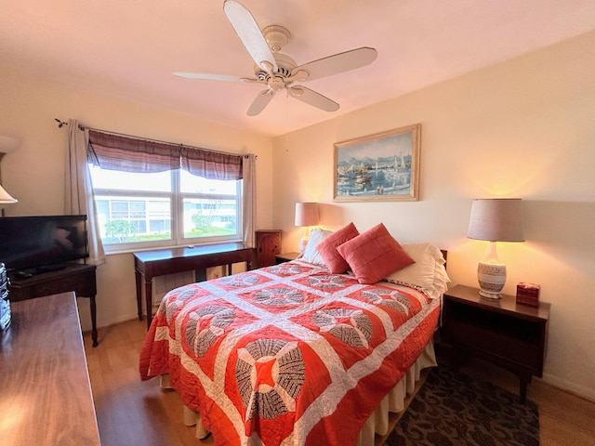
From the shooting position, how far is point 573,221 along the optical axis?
1759 mm

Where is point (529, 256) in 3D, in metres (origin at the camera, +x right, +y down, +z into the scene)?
(1.82, 0.27, 1.94)

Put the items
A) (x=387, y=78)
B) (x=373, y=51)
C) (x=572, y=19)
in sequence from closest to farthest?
(x=373, y=51) → (x=572, y=19) → (x=387, y=78)

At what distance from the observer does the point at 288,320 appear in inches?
53.9

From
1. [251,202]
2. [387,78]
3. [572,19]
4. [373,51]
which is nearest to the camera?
[373,51]

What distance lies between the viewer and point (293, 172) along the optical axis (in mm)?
3777

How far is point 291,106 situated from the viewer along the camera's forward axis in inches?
112

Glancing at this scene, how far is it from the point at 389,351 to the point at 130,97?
333 cm

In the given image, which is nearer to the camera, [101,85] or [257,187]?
[101,85]

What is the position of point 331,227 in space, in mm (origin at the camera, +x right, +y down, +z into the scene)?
(447, 55, 3275)

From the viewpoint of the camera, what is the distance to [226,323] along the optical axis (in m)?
1.33

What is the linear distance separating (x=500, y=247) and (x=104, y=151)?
3834 mm

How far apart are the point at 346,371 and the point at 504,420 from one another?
4.05 feet

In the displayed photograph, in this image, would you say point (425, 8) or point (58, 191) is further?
point (58, 191)

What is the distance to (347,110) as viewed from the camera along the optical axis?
2959 millimetres

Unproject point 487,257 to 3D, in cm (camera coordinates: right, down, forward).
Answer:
(151, 28, 197)

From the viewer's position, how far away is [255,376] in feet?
3.36

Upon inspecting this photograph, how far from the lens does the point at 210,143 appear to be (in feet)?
11.1

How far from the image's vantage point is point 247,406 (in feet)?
3.31

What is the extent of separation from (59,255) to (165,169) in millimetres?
1309

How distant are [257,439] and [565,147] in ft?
8.65

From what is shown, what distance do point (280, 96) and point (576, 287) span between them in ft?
9.56

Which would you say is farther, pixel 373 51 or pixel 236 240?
pixel 236 240
